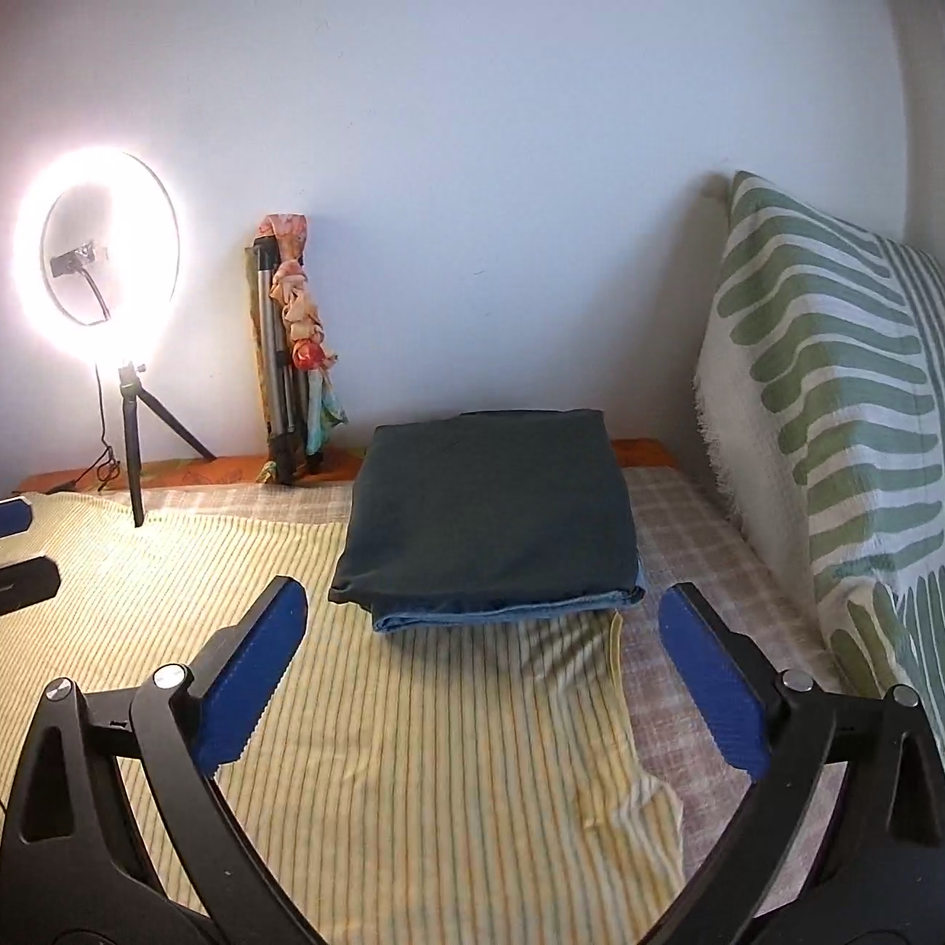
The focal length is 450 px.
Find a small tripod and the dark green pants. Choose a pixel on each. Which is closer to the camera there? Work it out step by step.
Small tripod: at (131, 434), depth ≈ 43.3 cm
Dark green pants: at (492, 524), depth ≈ 37.6 cm
Compare the depths: 37.6 < 43.3
Closer: dark green pants
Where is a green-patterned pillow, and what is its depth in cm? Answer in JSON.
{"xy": [841, 408], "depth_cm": 34.1}
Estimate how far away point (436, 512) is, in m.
0.394
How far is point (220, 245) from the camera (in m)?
0.406
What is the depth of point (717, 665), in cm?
7.3
